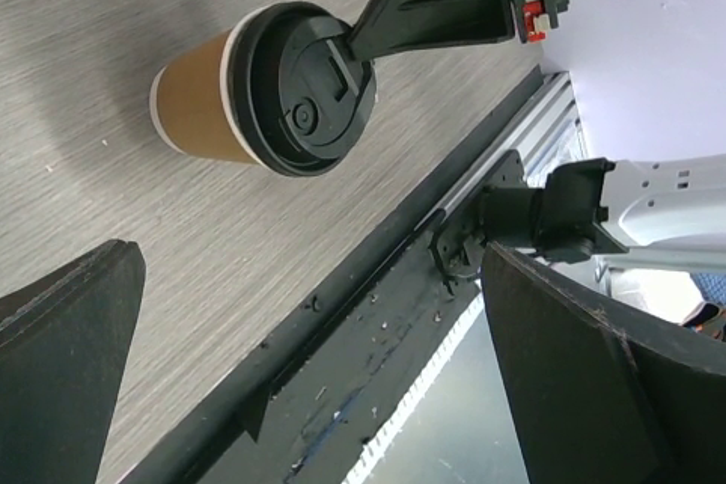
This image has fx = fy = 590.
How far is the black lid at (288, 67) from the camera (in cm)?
28.8
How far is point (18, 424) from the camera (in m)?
0.088
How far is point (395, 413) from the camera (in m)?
0.518
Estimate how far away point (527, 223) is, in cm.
57.2
